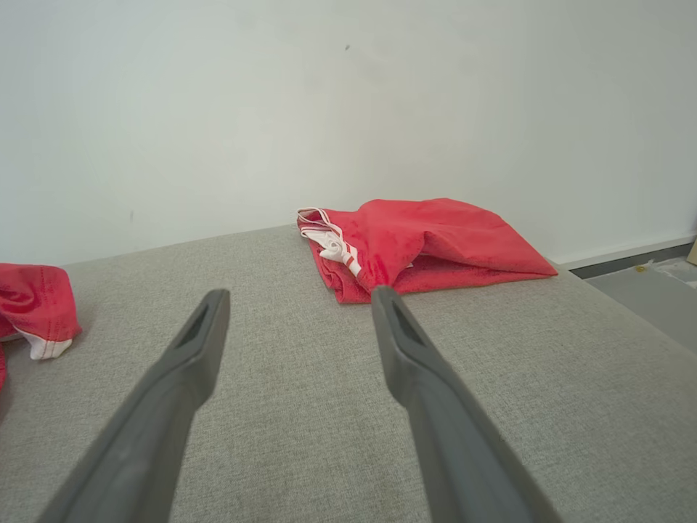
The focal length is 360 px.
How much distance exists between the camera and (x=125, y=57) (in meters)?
0.470

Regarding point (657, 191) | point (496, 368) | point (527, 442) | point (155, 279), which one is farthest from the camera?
point (657, 191)

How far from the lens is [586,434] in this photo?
195mm

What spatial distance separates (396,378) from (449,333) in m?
0.190

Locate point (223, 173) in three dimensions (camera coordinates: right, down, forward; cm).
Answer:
(-20.3, -14.3, 56.9)

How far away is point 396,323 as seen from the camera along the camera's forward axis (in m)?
0.095

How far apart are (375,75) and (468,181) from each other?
26.1cm

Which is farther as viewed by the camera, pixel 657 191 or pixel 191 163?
pixel 657 191

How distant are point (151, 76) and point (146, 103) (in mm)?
37

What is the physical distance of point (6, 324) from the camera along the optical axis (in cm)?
23.2

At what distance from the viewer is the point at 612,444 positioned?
19.0 cm

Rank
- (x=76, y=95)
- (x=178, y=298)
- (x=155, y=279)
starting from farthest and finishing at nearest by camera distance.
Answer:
(x=76, y=95) → (x=155, y=279) → (x=178, y=298)

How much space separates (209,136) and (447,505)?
0.584 metres

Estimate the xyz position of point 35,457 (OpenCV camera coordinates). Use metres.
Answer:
(-0.182, 0.114, 0.176)

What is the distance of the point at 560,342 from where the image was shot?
0.845ft

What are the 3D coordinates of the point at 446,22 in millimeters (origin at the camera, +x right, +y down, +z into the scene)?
(148, -365, 576)

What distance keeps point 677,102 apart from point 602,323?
75.1cm

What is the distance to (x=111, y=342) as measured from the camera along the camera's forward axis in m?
0.257

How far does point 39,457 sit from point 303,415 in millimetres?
156

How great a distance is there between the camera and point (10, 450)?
0.583ft

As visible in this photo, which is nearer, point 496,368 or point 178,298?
point 496,368

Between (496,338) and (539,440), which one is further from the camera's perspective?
(496,338)

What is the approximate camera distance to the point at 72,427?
193mm
